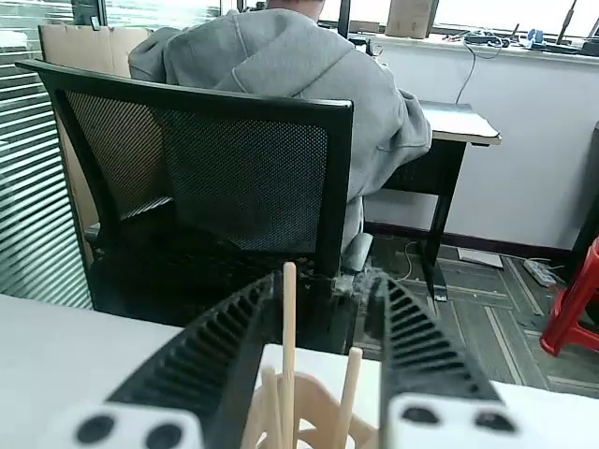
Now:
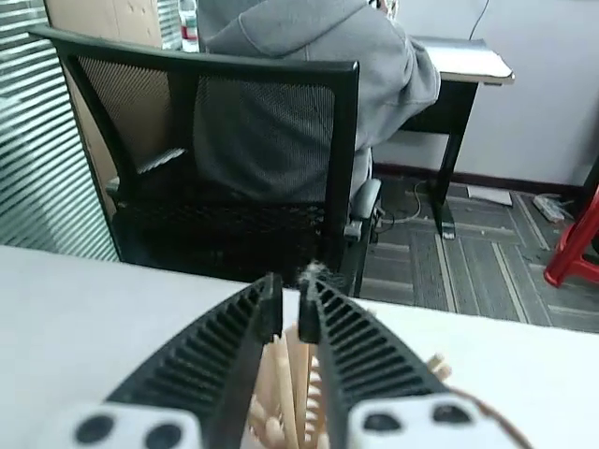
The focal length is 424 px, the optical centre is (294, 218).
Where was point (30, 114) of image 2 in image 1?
[20, 164]
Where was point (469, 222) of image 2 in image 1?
[461, 284]
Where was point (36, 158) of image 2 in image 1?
[20, 209]
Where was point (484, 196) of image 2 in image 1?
[474, 258]
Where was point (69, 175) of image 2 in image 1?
[52, 228]
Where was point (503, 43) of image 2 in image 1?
[487, 111]
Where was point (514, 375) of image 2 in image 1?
out of view
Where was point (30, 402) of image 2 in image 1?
out of view
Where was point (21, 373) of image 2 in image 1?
out of view
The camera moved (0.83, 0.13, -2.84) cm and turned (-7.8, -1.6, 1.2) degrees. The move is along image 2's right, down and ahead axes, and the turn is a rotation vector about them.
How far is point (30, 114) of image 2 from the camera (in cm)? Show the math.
Same point in image 1: (20, 164)
Lens distortion: small
Without the rotation = (20, 164) rotated by (7.8, 1.6, -1.2) degrees = (28, 111)
Shift in y = 111 − 114 = -3 px, too small to triangulate
Depth ≈ 84.3 cm
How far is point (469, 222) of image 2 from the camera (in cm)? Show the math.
Same point in image 1: (461, 284)
Lens distortion: small
Without the rotation = (461, 284) rotated by (7.8, 1.6, -1.2) degrees = (474, 223)
Shift in x = 474 − 469 = 5 px, too small to triangulate
Depth ≈ 190.4 cm
